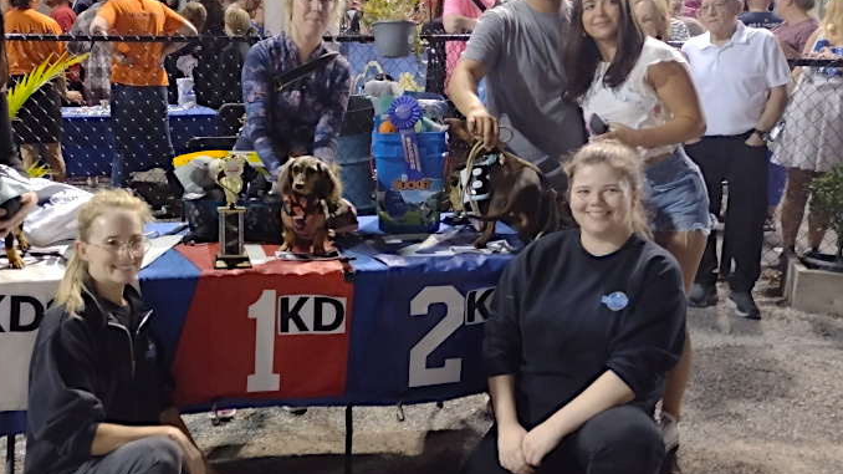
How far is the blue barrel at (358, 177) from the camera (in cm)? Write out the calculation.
Endpoints: (352, 134), (359, 213)
Actual size ≈ 27.0 cm
Size in pixels = √((359 - 352)² + (213 - 134)²) = 79 px
Focal length ≈ 930 px
Depth = focal length × actual size / size in pixels = 930 × 27.0 / 79 = 317.8 cm
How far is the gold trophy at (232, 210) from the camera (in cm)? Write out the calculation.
Endpoints: (233, 153), (233, 268)
Actual size ≈ 30.9 cm
Size in pixels = 268 - 153 = 115 px
Depth = focal length × actual size / size in pixels = 930 × 30.9 / 115 = 249.9 cm
